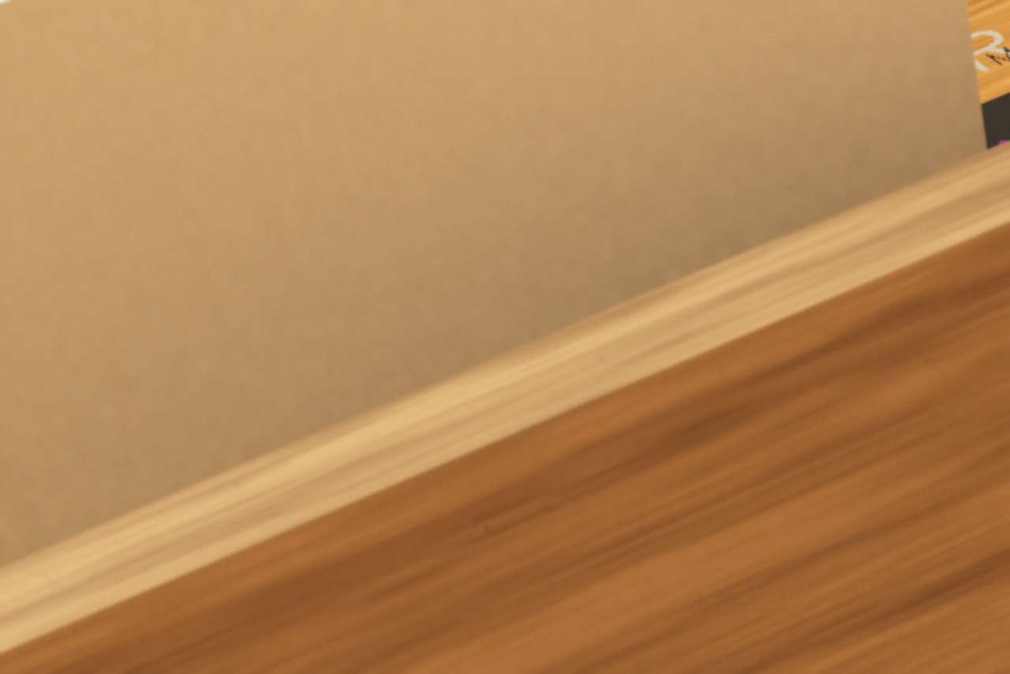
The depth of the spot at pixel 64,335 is 0.61 m.
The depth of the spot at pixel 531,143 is 0.59 m.
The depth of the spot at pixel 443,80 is 0.59 m.
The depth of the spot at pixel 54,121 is 0.59 m.
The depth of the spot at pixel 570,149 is 0.60 m.
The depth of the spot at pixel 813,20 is 0.59 m.
